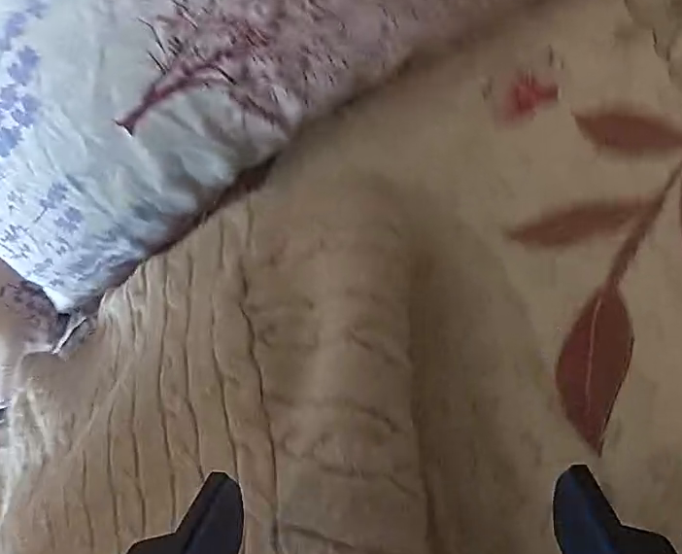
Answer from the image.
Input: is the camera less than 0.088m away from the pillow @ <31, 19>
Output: nope
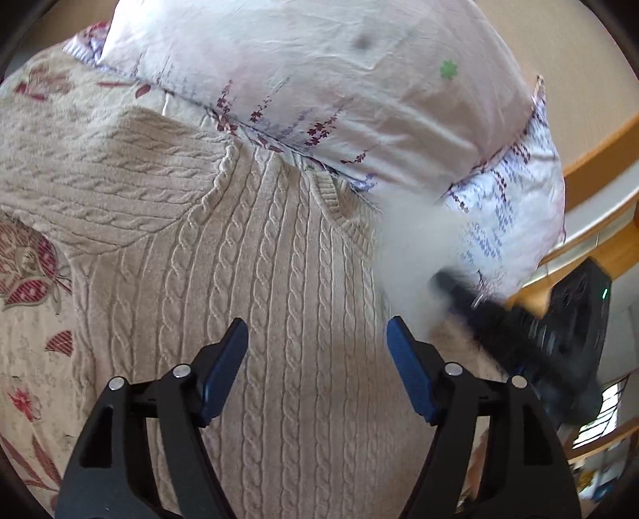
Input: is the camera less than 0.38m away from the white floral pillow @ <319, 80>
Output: yep
